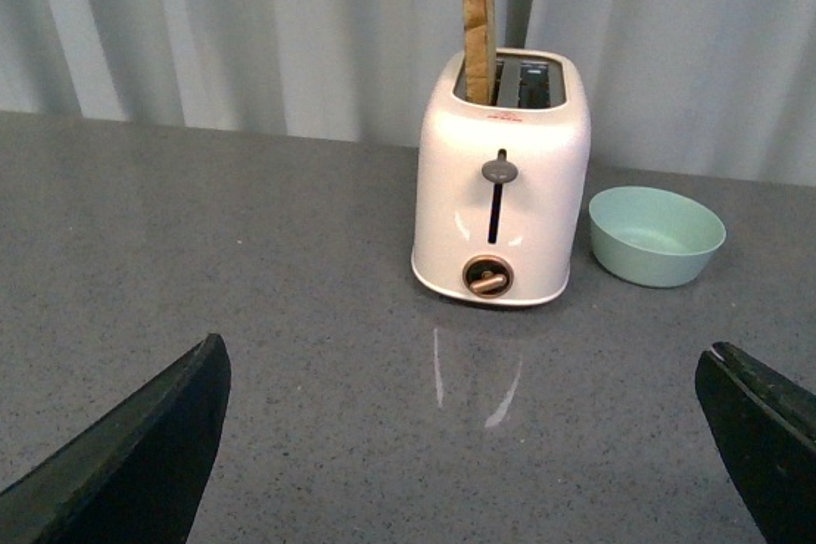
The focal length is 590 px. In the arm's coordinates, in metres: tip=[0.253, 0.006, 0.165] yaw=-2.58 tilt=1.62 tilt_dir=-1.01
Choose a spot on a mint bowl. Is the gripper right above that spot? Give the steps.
Mint bowl: pixel (657, 255)
Where the gripper would land: below the picture
Gap right in the picture ≈ 0.209 m
Gap up in the picture ≈ 0.348 m
Picture right, in the arm's axes = (cos(yaw), sin(yaw)) = (cos(-2.58), sin(-2.58)) = (-0.846, -0.533)
Picture up, in the arm's axes = (-sin(yaw), cos(yaw)) = (0.533, -0.846)
Move = gap right × picture right + gap up × picture up = 0.209 × (-0.846, -0.533) + 0.348 × (0.533, -0.846) = (0.009, -0.406) m
Goal = tip + move = (0.253, 0.006) + (0.009, -0.406) = (0.262, -0.400) m
Distance to move = √(0.009² + (-0.406)²) = 0.406 m
Lined up (within 0.02 m)? 0.406 ≥ 0.02, so no
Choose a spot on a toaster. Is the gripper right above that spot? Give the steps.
Toaster: pixel (503, 164)
Where the gripper would land: below the picture
Gap right in the picture ≈ 0.059 m
Gap up in the picture ≈ 0.287 m
Picture right, in the arm's axes = (cos(yaw), sin(yaw)) = (cos(-2.58), sin(-2.58)) = (-0.846, -0.533)
Picture up, in the arm's axes = (-sin(yaw), cos(yaw)) = (0.533, -0.846)
Move = gap right × picture right + gap up × picture up = 0.059 × (-0.846, -0.533) + 0.287 × (0.533, -0.846) = (0.103, -0.274) m
Goal = tip + move = (0.253, 0.006) + (0.103, -0.274) = (0.356, -0.268) m
Distance to move = √(0.103² + (-0.274)²) = 0.293 m
Lined up (within 0.02 m)? 0.293 ≥ 0.02, so no
